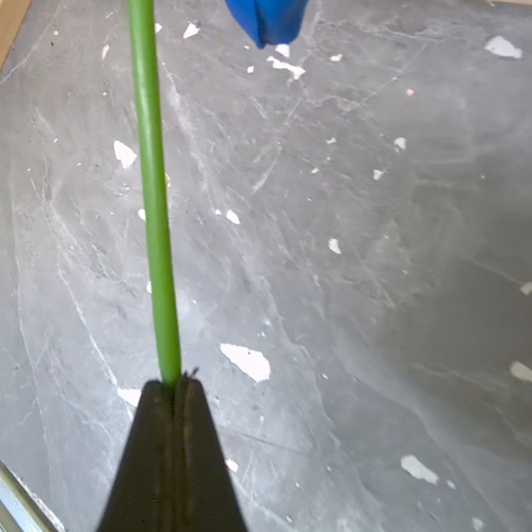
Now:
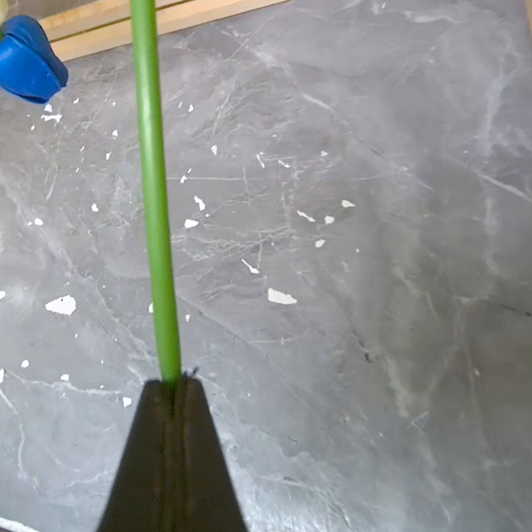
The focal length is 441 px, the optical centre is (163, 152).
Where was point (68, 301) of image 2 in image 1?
[259, 362]
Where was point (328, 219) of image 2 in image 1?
out of view
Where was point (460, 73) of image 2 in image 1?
out of view
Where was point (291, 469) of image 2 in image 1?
out of view
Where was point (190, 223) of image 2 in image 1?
[522, 369]
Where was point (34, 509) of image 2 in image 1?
out of view
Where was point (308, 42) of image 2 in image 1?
out of view
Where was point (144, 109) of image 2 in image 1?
moved
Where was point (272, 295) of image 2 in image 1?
out of view
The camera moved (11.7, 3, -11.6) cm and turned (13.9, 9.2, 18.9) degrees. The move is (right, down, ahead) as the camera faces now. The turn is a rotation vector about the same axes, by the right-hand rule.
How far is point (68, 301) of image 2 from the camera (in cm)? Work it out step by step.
In image 1: (259, 362)
Lens distortion: small, but non-square pixels can throw off triangulation
Depth ≈ 31.0 cm
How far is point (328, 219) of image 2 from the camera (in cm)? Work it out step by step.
In image 1: out of view, so can't triangulate
Depth ≈ 25.1 cm
